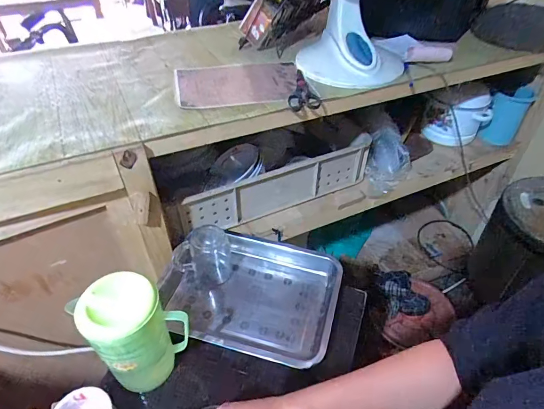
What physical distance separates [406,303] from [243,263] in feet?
2.23

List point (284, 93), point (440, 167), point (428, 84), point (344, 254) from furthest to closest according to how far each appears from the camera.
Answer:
point (344, 254) → point (440, 167) → point (428, 84) → point (284, 93)

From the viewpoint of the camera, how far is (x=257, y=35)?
3.329ft

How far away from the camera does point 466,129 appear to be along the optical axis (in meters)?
1.26

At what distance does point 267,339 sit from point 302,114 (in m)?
0.46

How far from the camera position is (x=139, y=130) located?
68.6cm

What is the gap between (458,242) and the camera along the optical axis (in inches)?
63.02

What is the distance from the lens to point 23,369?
83.7 centimetres

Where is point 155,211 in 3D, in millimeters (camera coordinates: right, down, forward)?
(-235, 14, 738)

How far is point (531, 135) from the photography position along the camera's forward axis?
136.2cm

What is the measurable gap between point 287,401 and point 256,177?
591 mm

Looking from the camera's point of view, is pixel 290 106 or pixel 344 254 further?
pixel 344 254

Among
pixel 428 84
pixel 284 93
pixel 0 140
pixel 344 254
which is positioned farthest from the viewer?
pixel 344 254

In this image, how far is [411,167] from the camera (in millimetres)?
1150

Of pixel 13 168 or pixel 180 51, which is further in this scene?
pixel 180 51

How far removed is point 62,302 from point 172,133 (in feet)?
1.47

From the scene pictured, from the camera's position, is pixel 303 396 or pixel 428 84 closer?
pixel 303 396

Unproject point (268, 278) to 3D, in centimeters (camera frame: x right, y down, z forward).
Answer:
(-0.8, 16.0, 79.1)

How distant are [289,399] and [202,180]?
2.188ft

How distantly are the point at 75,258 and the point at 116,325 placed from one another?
0.33 meters

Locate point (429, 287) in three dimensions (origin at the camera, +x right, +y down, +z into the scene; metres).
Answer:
(0.569, 0.300, 1.326)

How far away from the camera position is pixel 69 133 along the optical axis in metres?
0.68

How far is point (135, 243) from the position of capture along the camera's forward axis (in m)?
0.79
